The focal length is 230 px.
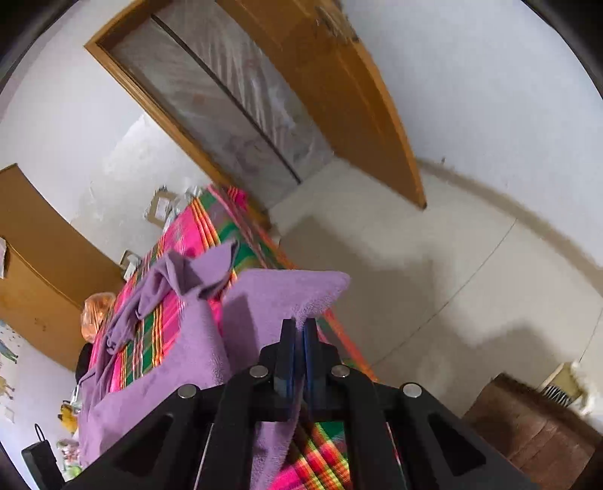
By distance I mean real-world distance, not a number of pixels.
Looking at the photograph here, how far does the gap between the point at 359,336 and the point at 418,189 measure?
69.0cm

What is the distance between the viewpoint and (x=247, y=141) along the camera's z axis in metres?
1.47

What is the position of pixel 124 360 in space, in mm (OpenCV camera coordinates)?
(-313, 171, 300)

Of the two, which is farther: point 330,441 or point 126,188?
point 126,188

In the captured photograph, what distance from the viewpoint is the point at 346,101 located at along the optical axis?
2.826ft

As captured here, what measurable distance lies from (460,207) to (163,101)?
6.110 feet

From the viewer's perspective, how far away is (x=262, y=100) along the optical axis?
1.33 m

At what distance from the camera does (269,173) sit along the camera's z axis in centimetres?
165.7

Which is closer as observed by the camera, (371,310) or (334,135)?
(371,310)

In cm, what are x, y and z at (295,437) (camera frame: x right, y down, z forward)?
(-0.2, 10.0, 10.6)

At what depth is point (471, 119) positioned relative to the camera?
0.56 metres

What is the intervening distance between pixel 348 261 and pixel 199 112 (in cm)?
136.7

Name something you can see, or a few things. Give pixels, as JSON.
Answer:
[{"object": "wooden cabinet", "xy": [41, 245]}, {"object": "brown block", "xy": [528, 430]}]

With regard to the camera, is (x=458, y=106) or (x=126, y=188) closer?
(x=458, y=106)

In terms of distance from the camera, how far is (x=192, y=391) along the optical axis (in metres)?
0.07

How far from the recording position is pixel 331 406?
0.07m

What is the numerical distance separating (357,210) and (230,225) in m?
1.05

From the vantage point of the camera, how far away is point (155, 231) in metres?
1.33
